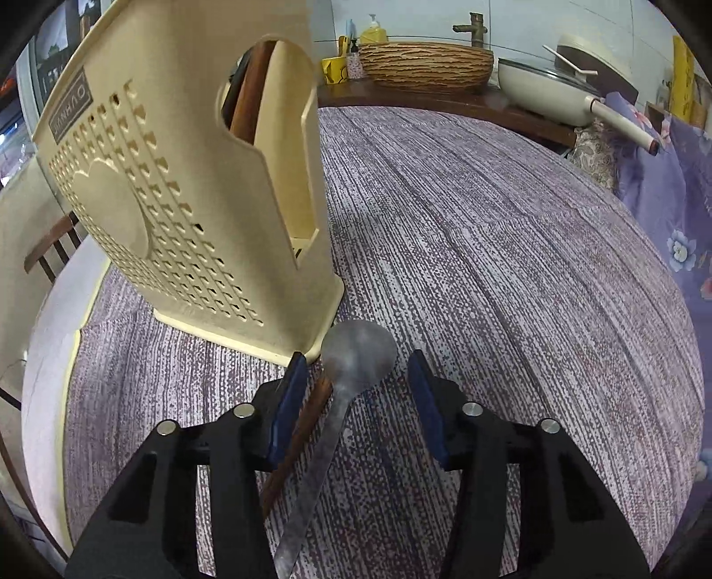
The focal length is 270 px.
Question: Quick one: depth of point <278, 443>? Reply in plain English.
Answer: The range from the camera to point <278, 443> is 68 millimetres.

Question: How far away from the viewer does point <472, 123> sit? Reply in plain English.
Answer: Along the camera's viewing axis, point <472, 123> is 357 millimetres out.

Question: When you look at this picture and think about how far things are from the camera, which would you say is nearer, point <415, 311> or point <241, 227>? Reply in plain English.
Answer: Between point <415, 311> and point <241, 227>, the one that comes first in depth is point <241, 227>.

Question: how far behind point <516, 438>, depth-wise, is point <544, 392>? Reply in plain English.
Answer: Seen from the camera, point <544, 392> lies further off than point <516, 438> by about 45 millimetres.

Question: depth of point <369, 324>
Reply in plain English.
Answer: Point <369, 324> sits 137 millimetres from the camera.

